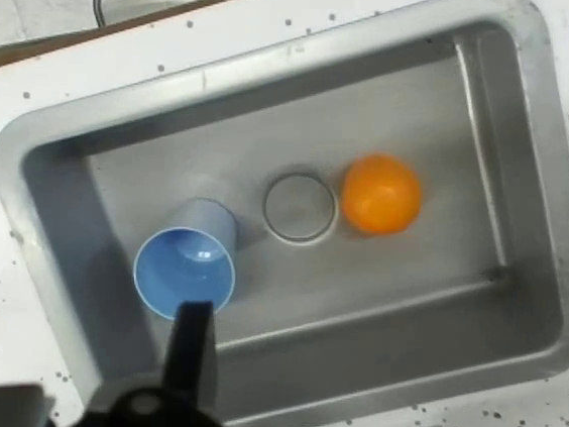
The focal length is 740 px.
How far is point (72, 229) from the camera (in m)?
0.372
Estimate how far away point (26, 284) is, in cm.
35.8
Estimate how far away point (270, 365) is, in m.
0.410
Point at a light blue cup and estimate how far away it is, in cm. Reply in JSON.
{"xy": [184, 267], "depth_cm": 36.6}
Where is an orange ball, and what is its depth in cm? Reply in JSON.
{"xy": [380, 184], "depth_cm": 36.2}
